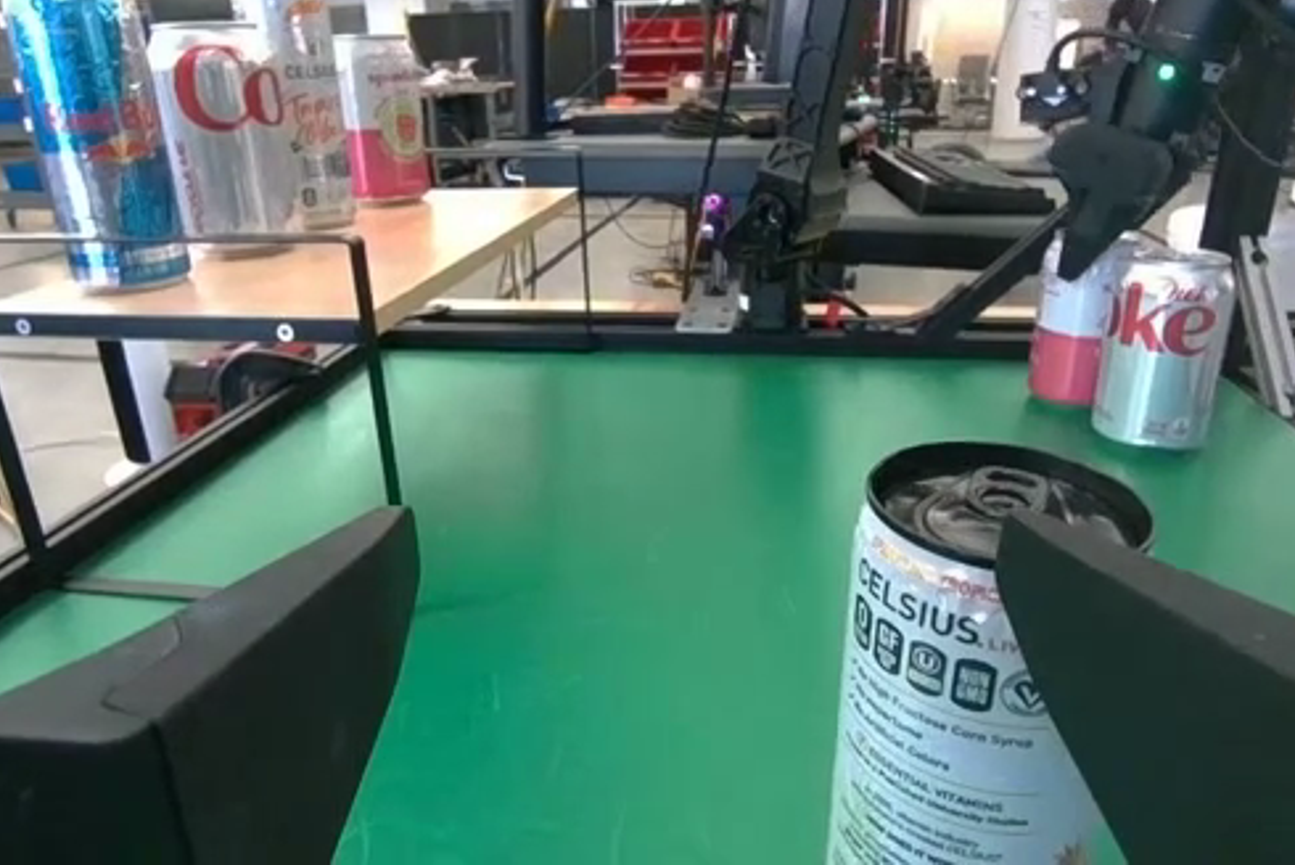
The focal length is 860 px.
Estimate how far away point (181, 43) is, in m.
0.432
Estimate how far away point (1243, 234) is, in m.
0.614
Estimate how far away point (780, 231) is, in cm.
71.4
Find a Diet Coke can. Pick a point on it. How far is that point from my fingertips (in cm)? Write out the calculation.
Where the fingertips would meet: at (713, 545), depth ≈ 11.0 cm
Diet Coke can: at (1158, 347), depth ≈ 52.3 cm
Ahead = object depth - fingertip depth = 52.3 - 11.0 = 41.3 cm
Right of the fingertips ≈ 31.3 cm
Down from the fingertips ≈ -4.8 cm
Distance = sqrt(ahead^2 + right^2 + down^2) = sqrt(41.3^2 + 31.3^2 + (-4.8)^2) = 52.0 cm
